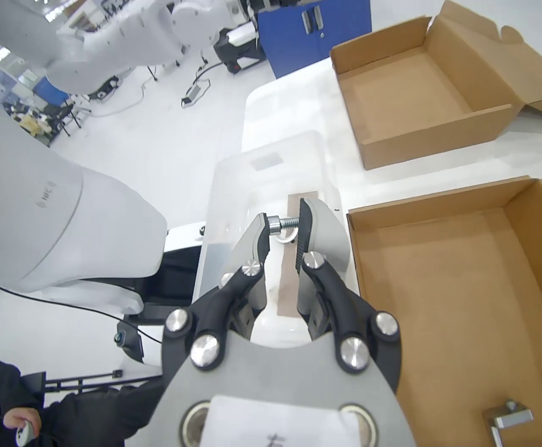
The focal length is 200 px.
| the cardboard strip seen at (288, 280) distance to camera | 13.1 inches |
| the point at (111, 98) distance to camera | 130.1 inches |
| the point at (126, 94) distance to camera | 123.9 inches |
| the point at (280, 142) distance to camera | 13.1 inches |
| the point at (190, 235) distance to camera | 37.7 inches |
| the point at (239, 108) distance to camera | 75.9 inches |
